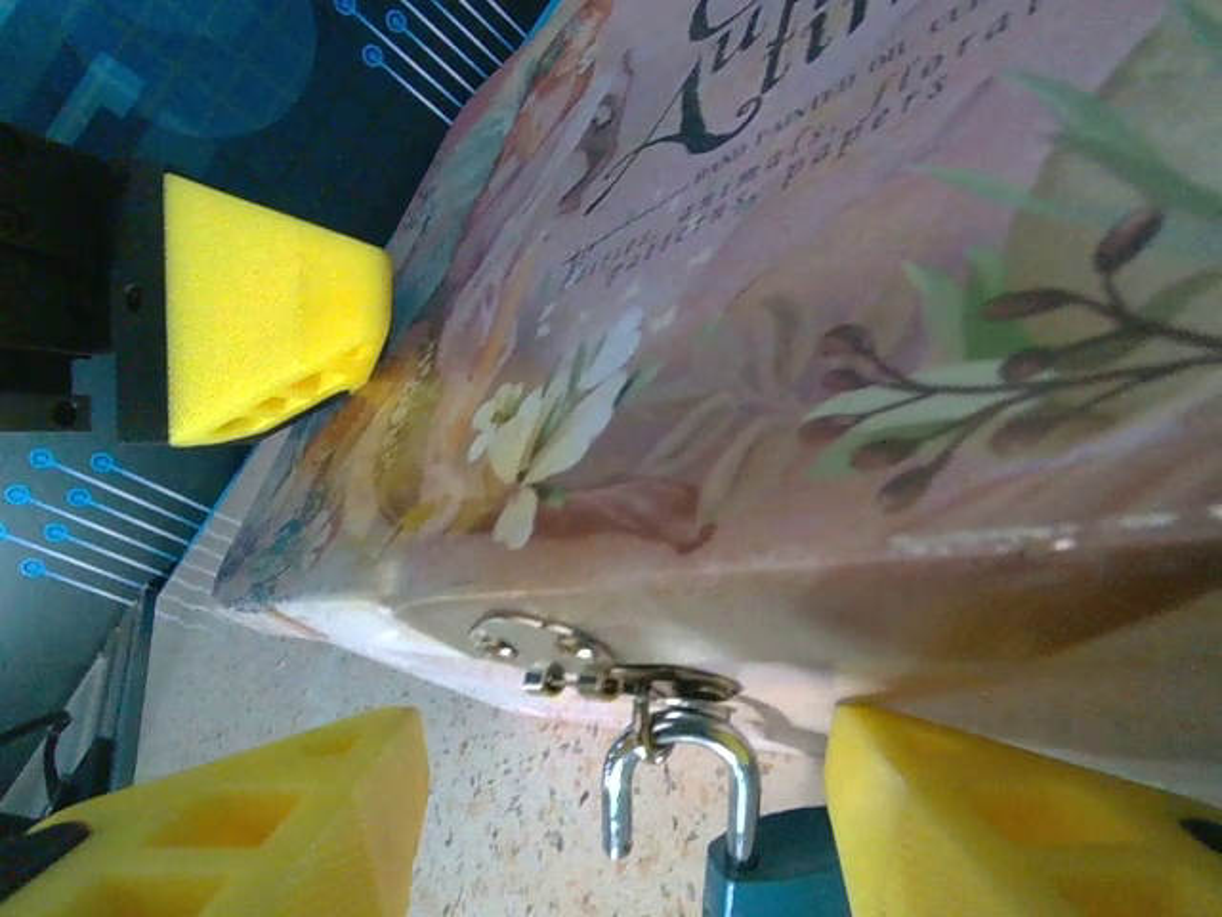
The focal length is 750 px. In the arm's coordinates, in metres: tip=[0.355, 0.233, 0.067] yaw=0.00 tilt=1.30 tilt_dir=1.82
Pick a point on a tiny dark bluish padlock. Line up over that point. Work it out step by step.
Tiny dark bluish padlock: at (791, 877)
Going straight down, the gripper lands at: (739, 793)
Error right in the picture ≈ -0.001 m
Error up in the picture ≈ -0.008 m
Picture right, in the arm's axes = (cos(yaw), sin(yaw)) = (cos(0.00), sin(0.00)) = (1.000, 0.000)
Picture up, in the arm's axes = (-sin(yaw), cos(yaw)) = (0.000, 1.000)
Move = error right × picture right + error up × picture up = -0.001 × (1.000, 0.000) + (-0.008) × (0.000, 1.000) = (-0.001, -0.008) m
Target = tip + move = (0.355, 0.233) + (-0.001, -0.008) = (0.354, 0.225) m
Length of the move = √((-0.001)² + (-0.008)²) = 0.008 m
Lined up before the move (within 0.02 m)? 0.008 < 0.02, so yes
